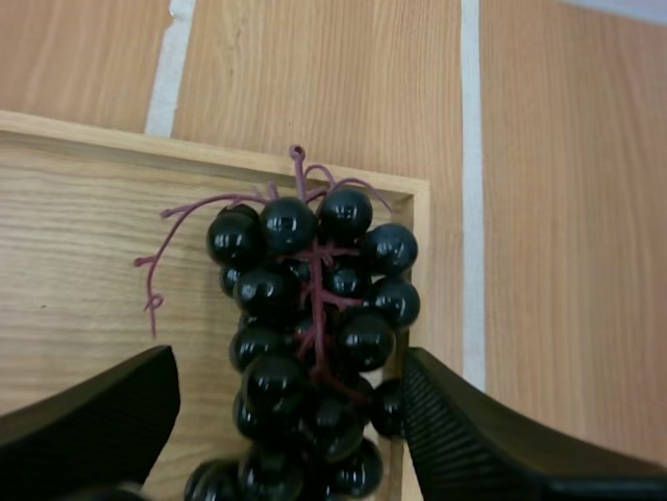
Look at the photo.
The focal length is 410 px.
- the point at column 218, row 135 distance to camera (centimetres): 19.7
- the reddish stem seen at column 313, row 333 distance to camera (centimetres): 14.4
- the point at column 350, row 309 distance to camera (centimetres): 14.3
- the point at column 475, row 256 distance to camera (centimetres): 21.0
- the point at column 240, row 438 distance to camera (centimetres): 16.5
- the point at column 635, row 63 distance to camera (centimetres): 25.9
